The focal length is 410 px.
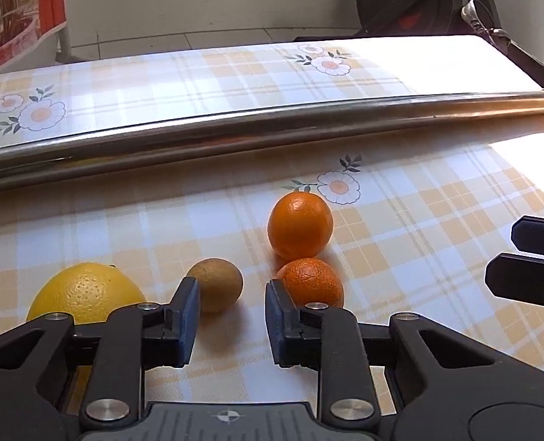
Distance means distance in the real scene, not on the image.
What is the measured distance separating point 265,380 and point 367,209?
0.439 ft

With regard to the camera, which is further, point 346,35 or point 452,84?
point 346,35

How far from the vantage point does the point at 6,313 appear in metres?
0.18

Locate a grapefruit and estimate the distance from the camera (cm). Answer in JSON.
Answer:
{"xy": [85, 293], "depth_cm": 14.7}

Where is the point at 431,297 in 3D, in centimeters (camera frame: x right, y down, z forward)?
(9.7, 4.7, 23.7)

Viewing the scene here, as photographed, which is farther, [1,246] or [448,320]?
[448,320]

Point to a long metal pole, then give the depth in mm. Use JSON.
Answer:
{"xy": [182, 142], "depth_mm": 254}

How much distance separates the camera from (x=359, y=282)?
236 millimetres

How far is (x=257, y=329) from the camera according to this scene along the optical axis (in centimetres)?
20.8

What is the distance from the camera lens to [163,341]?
0.328ft

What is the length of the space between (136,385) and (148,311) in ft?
0.13

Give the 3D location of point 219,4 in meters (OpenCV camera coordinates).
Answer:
(-0.167, -0.735, 1.274)

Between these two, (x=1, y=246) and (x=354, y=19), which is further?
(x=354, y=19)

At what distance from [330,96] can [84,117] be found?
0.20 metres

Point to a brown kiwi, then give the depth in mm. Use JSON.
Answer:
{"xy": [218, 282], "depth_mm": 196}

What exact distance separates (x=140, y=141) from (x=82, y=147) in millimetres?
37

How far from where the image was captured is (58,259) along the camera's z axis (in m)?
0.21

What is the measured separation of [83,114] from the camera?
0.935ft

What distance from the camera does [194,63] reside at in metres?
0.35

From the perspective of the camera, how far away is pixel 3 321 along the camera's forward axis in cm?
17.9
